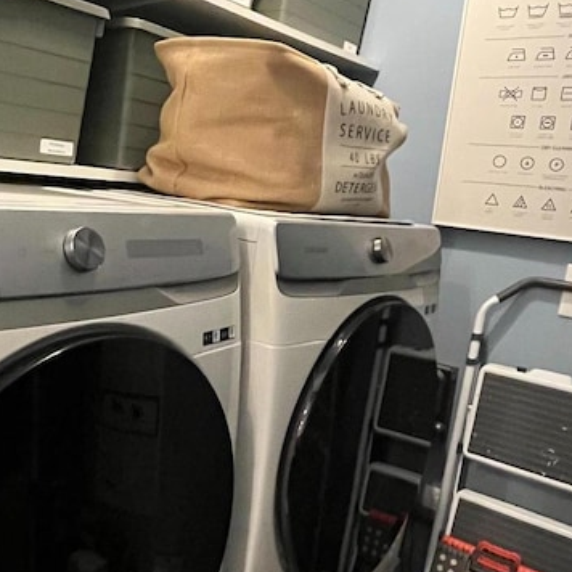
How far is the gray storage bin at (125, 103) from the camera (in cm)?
145.4
